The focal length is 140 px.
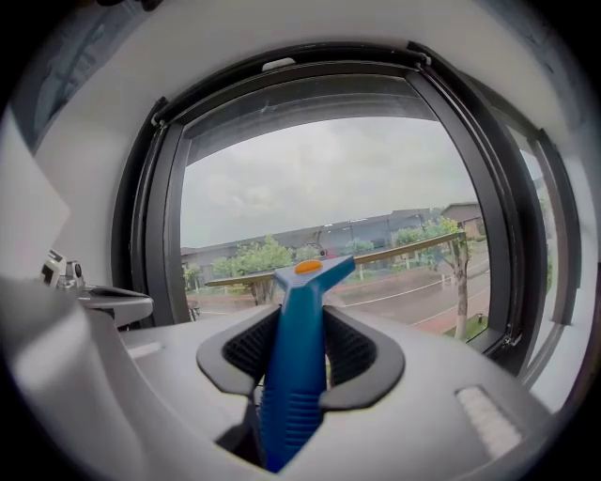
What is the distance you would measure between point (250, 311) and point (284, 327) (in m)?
0.02

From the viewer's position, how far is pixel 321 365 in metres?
0.07

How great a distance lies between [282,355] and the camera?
2.72 inches

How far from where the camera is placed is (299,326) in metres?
0.08

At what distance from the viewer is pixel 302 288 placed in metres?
0.10

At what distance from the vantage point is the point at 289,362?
65 mm

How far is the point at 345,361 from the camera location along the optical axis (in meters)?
0.07

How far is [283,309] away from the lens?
0.09 meters

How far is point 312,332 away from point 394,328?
0.157ft

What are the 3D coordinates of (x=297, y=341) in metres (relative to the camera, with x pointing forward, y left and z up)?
(0.074, 0.004, -0.062)

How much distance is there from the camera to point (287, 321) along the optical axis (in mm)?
84

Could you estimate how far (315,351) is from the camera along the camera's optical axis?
0.07 metres

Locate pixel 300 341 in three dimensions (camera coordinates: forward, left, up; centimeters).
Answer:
(7.4, 0.2, -6.2)

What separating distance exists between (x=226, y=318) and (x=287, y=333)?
3.8 cm

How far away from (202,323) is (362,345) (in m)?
0.08

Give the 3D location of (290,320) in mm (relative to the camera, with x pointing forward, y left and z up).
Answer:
(84, 8, -54)
